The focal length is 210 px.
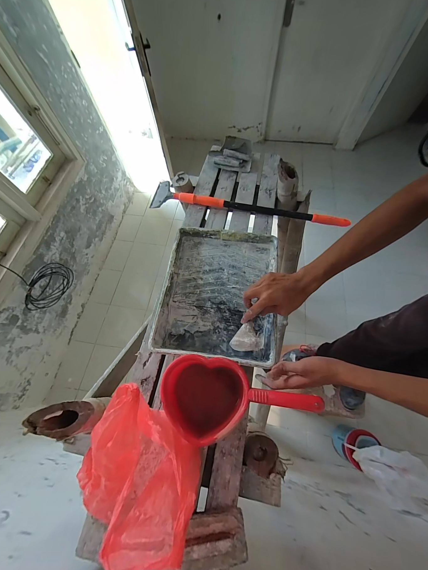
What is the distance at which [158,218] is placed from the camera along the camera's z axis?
77.95 inches

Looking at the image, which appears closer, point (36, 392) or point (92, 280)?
point (36, 392)

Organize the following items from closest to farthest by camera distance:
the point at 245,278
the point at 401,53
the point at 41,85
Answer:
the point at 245,278 < the point at 41,85 < the point at 401,53

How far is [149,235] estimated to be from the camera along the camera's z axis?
1.930m

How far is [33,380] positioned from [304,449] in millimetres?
1706

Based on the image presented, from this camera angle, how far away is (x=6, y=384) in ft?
3.848

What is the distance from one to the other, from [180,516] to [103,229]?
1.956 m

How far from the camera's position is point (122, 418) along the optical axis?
1.108 feet

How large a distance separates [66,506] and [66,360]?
3.840 feet

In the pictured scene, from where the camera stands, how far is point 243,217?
0.696 m

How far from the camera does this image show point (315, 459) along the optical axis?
1.263 meters

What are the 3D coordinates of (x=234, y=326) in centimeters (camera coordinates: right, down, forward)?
(5.2, 10.4, 54.8)

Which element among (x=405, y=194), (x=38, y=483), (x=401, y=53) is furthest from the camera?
(x=401, y=53)

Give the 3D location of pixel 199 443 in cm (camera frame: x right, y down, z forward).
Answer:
(-2.4, 26.1, 35.6)

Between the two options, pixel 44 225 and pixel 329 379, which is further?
pixel 44 225

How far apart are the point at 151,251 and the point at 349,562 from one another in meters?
1.983

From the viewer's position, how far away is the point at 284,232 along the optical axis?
88.6 cm

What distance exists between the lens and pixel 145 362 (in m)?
0.531

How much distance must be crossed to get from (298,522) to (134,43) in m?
2.456

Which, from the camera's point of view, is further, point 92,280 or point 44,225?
point 92,280

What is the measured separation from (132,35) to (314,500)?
8.379 ft

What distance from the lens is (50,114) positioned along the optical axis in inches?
47.64

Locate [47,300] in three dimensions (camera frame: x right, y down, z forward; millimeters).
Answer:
(-1014, 86, 1296)
